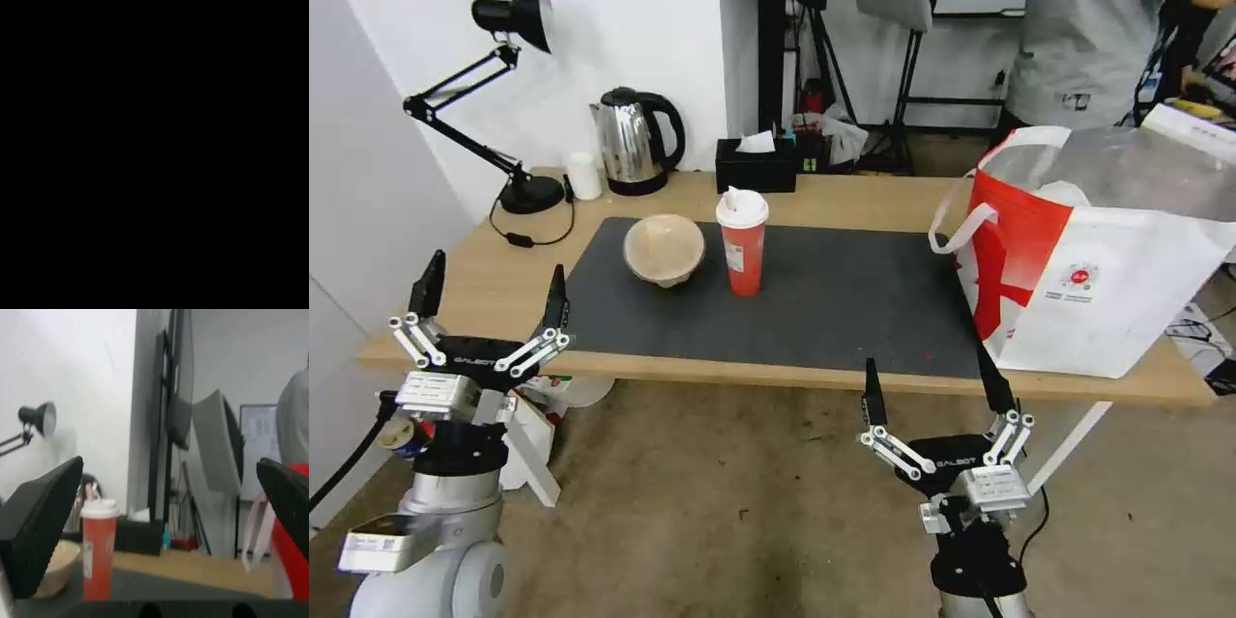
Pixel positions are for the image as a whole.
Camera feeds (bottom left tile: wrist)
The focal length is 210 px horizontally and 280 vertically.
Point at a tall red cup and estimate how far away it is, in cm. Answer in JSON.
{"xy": [98, 550], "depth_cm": 45.8}
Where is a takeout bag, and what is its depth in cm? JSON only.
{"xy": [294, 561], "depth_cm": 36.4}
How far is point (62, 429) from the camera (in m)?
1.05
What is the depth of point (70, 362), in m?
1.05
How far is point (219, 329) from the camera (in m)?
2.94
